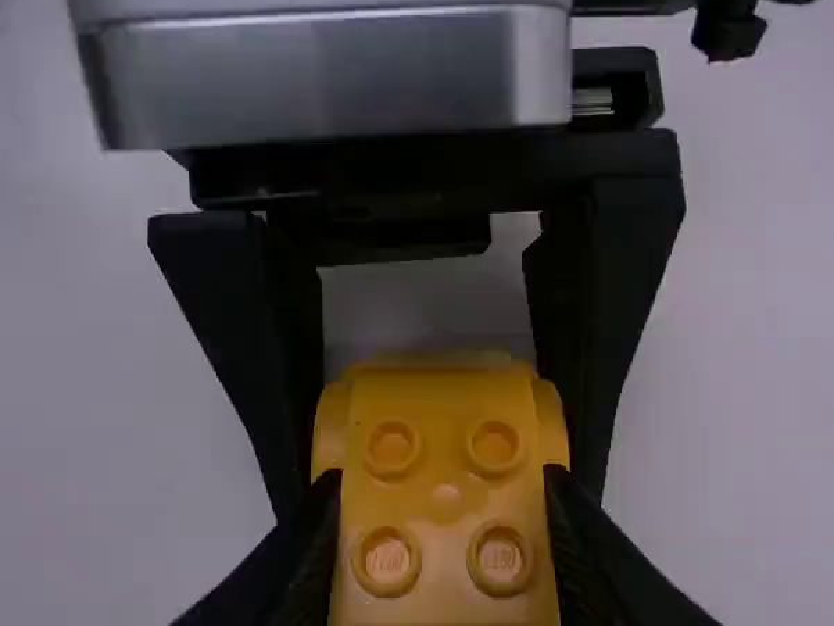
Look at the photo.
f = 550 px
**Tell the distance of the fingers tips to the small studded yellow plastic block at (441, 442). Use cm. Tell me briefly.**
1.3 cm, roughly.

